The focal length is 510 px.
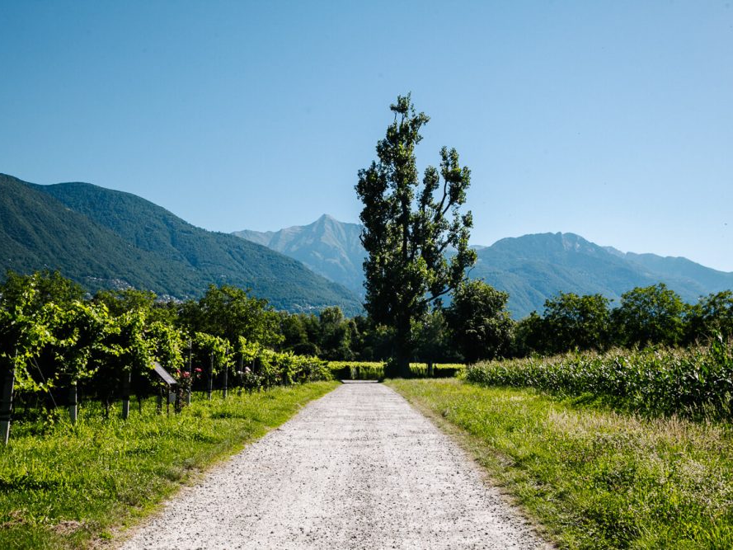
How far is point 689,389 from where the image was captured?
47.0 ft

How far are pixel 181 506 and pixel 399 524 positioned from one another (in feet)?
8.87

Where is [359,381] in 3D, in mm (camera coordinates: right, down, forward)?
(-929, 13560, 65503)

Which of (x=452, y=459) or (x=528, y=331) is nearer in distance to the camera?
(x=452, y=459)

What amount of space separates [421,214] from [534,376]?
27463 millimetres

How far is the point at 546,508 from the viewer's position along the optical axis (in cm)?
627

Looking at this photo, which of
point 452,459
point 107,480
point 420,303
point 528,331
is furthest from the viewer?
point 528,331

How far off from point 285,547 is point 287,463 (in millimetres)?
4253

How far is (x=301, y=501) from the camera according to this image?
6647 millimetres

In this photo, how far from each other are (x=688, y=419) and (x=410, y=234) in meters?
41.4

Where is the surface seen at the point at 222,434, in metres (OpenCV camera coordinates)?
(-3.17, 3.52, 11.31)

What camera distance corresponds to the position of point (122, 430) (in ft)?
35.2

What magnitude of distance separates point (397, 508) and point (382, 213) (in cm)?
4684

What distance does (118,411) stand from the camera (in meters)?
15.6

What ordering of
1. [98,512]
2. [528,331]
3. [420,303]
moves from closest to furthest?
[98,512] < [420,303] < [528,331]

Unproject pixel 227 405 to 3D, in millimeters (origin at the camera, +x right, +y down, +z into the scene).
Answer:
(-4526, 4235, 16715)

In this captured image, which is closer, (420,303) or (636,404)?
(636,404)

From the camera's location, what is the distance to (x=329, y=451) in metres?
10.4

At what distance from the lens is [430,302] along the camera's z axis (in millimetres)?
54638

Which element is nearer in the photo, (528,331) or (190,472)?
(190,472)

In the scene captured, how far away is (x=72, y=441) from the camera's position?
30.0 feet

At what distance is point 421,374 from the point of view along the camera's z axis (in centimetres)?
6992

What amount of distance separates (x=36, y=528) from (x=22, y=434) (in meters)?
6.33
